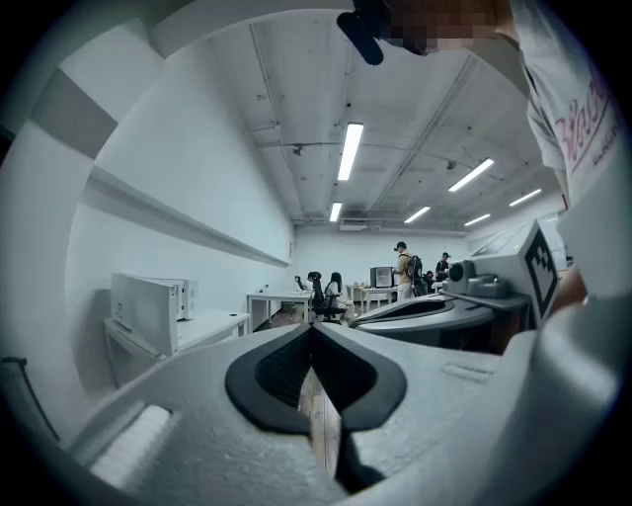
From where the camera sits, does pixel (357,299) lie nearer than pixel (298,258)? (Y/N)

Y

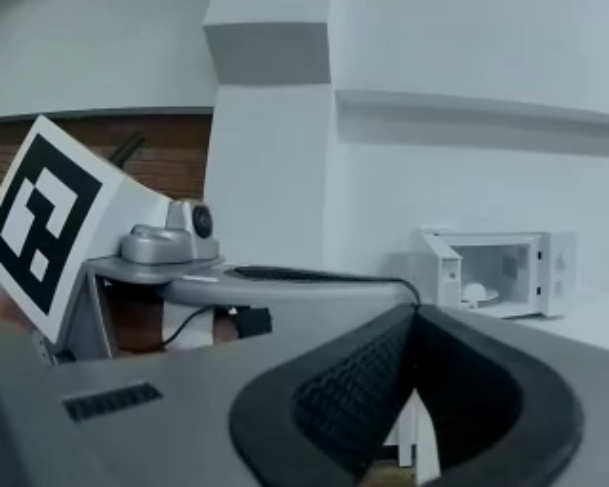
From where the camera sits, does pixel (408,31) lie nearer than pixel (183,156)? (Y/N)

Y

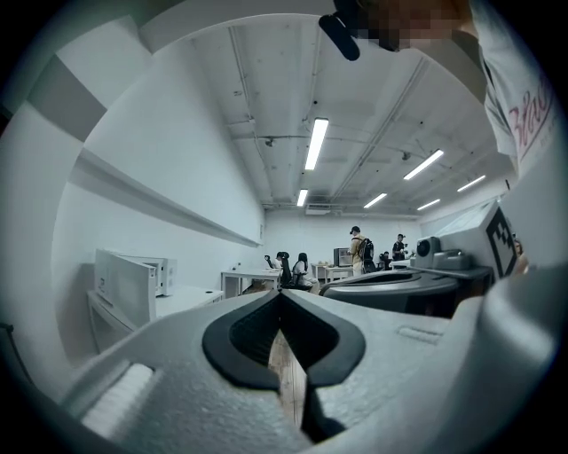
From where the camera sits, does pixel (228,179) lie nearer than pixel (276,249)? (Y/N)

Y

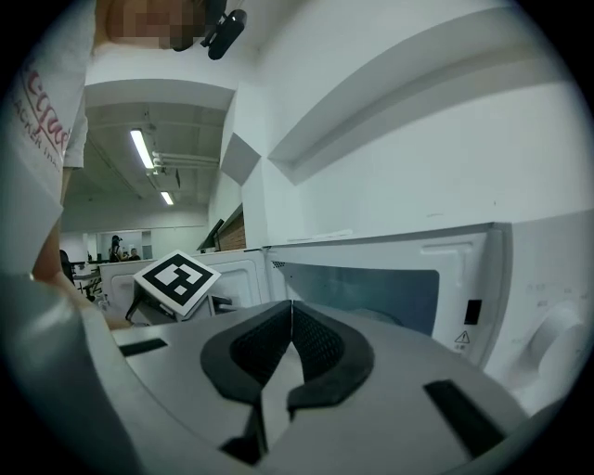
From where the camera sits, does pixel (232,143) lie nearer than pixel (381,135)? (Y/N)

N

